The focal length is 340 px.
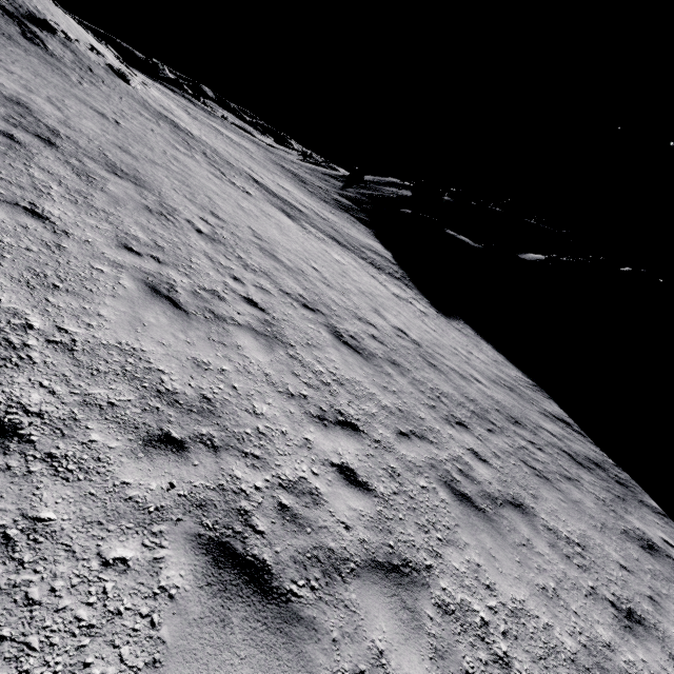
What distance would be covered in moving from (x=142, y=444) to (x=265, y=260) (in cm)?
748

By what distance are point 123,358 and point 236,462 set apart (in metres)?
1.78

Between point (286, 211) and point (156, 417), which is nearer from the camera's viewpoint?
point (156, 417)

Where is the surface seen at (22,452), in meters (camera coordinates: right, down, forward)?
(-2.40, 0.88, 2.57)

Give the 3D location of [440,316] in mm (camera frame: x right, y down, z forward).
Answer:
(6286, -1244, 20422)

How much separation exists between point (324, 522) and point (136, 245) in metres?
5.69

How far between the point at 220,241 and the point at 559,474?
11205 millimetres

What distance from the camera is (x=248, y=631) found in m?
2.48

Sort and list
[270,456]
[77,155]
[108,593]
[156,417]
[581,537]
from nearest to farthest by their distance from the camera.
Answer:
[108,593], [156,417], [270,456], [581,537], [77,155]

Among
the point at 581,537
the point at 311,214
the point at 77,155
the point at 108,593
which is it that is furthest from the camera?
the point at 311,214

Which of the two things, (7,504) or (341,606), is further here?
(341,606)

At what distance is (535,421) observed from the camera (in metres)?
12.7

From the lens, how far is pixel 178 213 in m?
8.86

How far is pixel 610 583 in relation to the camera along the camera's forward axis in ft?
20.2

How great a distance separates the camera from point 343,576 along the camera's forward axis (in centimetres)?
326

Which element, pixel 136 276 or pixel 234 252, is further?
pixel 234 252

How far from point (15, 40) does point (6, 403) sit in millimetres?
19964

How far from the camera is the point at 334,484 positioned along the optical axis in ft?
13.7

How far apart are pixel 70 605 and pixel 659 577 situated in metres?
10.9

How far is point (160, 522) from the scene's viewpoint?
107 inches

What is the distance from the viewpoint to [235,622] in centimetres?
247

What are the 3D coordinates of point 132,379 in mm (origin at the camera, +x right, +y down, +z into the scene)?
(-2252, 469, 3705)

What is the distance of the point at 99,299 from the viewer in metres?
4.43
